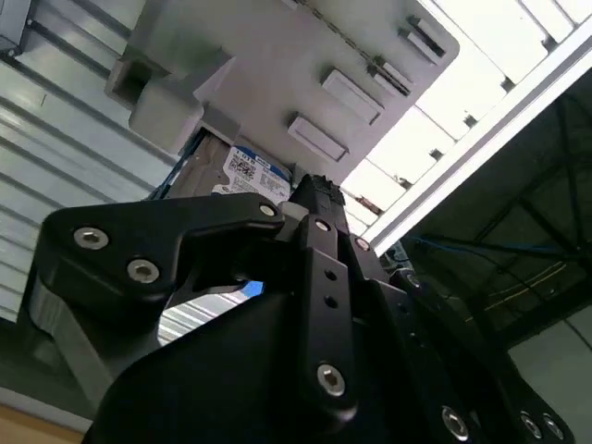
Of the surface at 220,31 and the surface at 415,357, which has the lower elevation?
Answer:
The surface at 220,31
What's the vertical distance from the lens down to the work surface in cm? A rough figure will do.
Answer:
32 cm
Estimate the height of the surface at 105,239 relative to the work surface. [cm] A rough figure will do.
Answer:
26 cm
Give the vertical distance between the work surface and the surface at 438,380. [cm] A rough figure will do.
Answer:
27 cm
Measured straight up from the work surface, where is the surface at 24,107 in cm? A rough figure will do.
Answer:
0 cm
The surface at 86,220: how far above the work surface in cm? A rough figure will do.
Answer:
26 cm
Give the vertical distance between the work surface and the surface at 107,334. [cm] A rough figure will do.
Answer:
28 cm
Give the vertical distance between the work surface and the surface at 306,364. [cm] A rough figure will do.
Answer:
28 cm
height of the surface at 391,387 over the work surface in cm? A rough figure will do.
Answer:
27 cm
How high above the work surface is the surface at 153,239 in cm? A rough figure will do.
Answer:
26 cm
